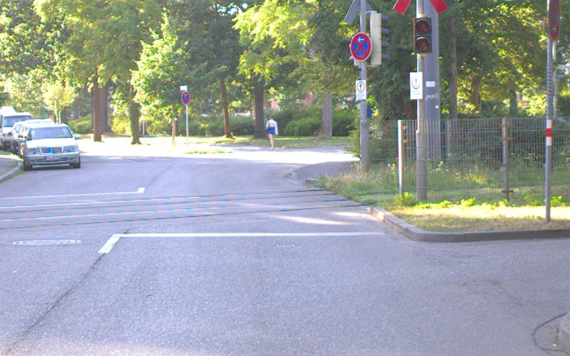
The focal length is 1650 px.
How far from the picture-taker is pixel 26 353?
11.2 metres

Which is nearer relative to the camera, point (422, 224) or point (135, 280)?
point (135, 280)

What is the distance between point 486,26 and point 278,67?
35.2 meters

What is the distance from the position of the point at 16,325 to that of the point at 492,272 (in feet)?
17.2

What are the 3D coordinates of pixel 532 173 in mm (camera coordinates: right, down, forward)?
(4707, -88, 31349)

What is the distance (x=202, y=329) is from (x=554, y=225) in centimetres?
818

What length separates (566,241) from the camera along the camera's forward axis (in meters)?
18.7

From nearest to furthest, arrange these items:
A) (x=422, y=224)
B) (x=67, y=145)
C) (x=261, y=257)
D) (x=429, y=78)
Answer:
1. (x=261, y=257)
2. (x=422, y=224)
3. (x=429, y=78)
4. (x=67, y=145)

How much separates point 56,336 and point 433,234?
8166 millimetres

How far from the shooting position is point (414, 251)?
59.9ft

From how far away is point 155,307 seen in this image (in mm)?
13491

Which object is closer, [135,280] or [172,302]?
[172,302]

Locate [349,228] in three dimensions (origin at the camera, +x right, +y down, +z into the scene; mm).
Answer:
(861, 661, 21948)

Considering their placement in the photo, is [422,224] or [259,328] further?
[422,224]

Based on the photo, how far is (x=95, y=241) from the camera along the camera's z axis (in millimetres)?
19720

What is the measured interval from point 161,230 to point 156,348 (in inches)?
413

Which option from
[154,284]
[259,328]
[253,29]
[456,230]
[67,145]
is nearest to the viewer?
[259,328]

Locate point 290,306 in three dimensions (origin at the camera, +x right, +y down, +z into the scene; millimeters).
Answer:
(46, 1039, 13523)

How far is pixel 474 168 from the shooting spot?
3600 cm

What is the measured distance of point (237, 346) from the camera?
11.4m

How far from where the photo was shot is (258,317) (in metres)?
12.9

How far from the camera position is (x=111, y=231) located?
70.7ft

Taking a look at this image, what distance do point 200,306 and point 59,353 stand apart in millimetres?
2696
